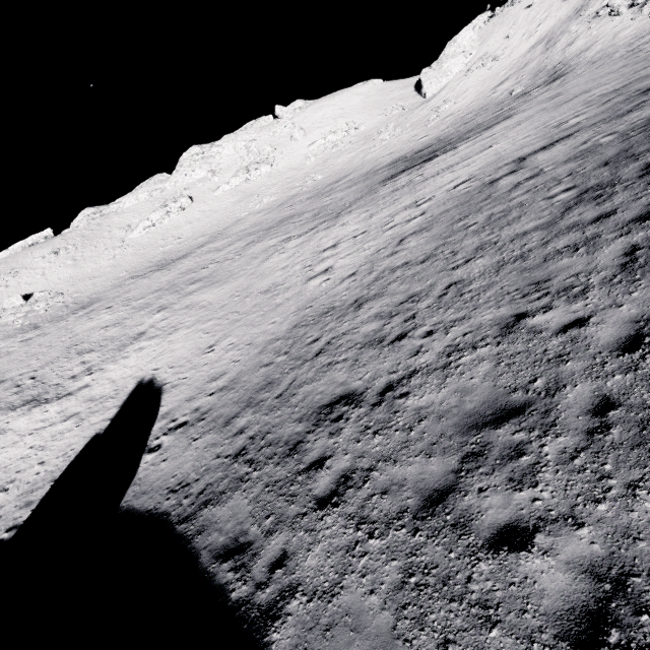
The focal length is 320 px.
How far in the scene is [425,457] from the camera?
594cm

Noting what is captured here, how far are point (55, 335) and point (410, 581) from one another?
3834cm

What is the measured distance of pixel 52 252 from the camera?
170 ft

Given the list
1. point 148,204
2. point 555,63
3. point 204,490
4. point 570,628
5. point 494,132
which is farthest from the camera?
point 148,204

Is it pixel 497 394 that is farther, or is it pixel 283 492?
pixel 283 492

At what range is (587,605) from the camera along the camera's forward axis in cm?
335

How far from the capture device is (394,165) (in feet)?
112

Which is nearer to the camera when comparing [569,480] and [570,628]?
[570,628]

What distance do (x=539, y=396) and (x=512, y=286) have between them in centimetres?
367

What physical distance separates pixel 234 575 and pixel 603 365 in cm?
763

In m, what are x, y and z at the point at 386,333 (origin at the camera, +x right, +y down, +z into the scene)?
(1.91, 0.27, 10.08)

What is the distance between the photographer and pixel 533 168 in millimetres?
13281

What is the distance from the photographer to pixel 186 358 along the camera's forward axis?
1877cm

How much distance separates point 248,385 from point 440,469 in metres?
8.97

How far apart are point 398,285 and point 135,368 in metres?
17.7

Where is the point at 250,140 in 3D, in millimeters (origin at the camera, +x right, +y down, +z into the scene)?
(-15561, -38427, 67750)

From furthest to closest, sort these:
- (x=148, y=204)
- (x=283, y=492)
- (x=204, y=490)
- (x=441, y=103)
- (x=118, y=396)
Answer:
1. (x=148, y=204)
2. (x=441, y=103)
3. (x=118, y=396)
4. (x=204, y=490)
5. (x=283, y=492)

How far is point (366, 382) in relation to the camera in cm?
877

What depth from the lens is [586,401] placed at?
4988 mm

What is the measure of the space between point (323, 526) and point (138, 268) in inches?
1884

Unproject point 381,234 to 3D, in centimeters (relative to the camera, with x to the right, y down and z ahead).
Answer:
(305, -492, 1758)

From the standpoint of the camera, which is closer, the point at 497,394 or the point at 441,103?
the point at 497,394

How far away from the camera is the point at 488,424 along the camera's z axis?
5703 mm
